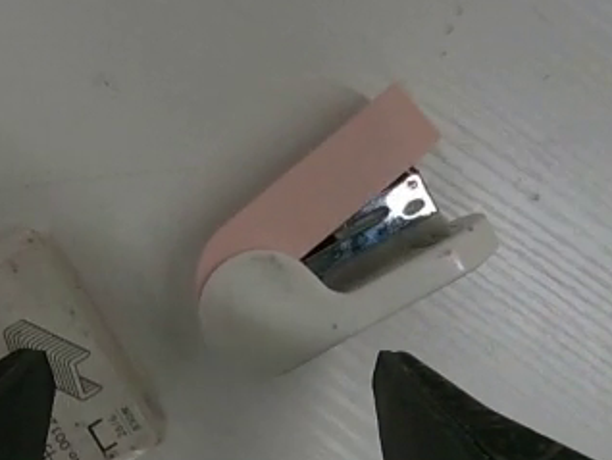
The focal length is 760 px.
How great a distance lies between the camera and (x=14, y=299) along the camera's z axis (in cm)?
15.7

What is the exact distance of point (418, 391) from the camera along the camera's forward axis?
117mm

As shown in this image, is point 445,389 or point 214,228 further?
point 214,228

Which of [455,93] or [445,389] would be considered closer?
[445,389]

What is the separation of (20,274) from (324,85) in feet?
0.268

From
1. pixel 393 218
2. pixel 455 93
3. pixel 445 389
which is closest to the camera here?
pixel 445 389

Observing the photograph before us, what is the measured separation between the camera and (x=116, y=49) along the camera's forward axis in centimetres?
17.4

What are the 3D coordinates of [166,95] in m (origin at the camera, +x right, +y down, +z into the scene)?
(-0.033, -0.031, 0.176)

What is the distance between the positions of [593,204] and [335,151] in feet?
0.234

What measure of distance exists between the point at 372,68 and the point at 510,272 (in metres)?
0.059

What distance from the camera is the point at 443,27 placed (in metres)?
0.184

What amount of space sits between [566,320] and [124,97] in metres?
0.119

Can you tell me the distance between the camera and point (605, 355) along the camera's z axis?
190 millimetres

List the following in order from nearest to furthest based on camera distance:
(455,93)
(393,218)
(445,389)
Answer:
(445,389) < (393,218) < (455,93)

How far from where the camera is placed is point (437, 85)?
18.4 cm

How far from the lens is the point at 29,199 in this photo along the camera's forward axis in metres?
0.172

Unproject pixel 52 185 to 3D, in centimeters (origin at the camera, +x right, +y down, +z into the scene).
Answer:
(-5.9, -1.0, 17.3)

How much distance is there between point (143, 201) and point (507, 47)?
0.307ft

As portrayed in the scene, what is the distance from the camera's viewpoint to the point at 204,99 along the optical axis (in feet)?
0.581

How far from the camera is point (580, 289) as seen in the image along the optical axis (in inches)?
7.45

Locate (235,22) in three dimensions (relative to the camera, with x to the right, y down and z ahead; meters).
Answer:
(-0.017, -0.048, 0.178)

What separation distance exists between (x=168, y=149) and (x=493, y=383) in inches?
3.82
